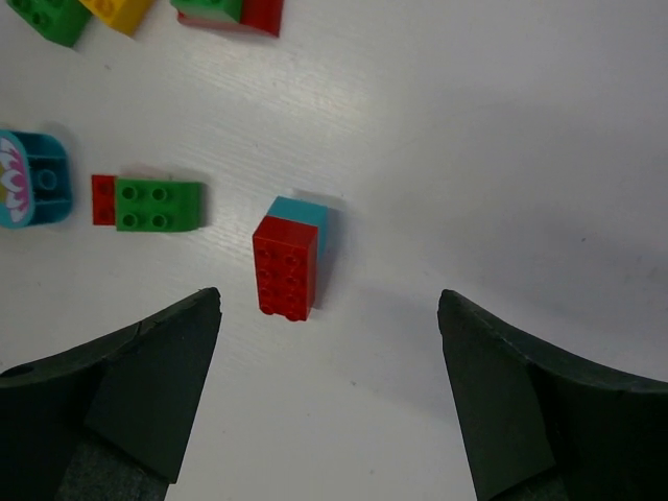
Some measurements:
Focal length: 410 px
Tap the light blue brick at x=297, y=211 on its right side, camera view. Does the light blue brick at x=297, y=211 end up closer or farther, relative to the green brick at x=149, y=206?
Closer.

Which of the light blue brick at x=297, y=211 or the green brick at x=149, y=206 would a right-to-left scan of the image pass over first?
The light blue brick.

